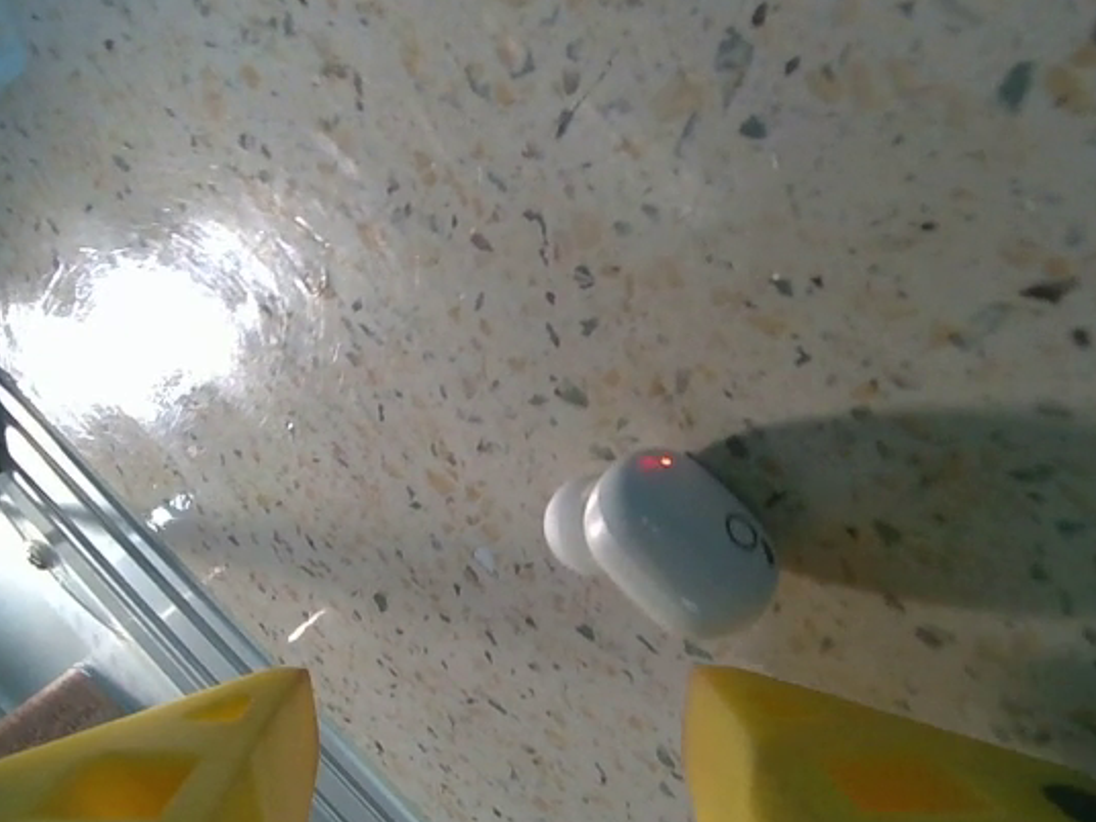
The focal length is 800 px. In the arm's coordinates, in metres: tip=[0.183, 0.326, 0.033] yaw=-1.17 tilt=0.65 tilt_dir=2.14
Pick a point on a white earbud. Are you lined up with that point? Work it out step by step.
White earbud: pixel (655, 524)
Where the gripper would land if lowered vertically: (603, 590)
Offset right in the image ≈ 0.012 m
Offset up in the image ≈ 0.026 m
Image right, in the arm's axes = (cos(yaw), sin(yaw)) = (cos(-1.17), sin(-1.17)) = (0.390, -0.921)
Image up, in the arm's axes = (-sin(yaw), cos(yaw)) = (0.921, 0.390)
Move = offset right × image right + offset up × image up = 0.012 × (0.390, -0.921) + 0.026 × (0.921, 0.390) = (0.029, -0.001) m
Target = tip + move = (0.183, 0.326) + (0.029, -0.001) = (0.212, 0.325) m
Length of the move = √(0.029² + (-0.001)²) = 0.029 m
Lined up (within 0.02 m)? 0.029 ≥ 0.02, so no
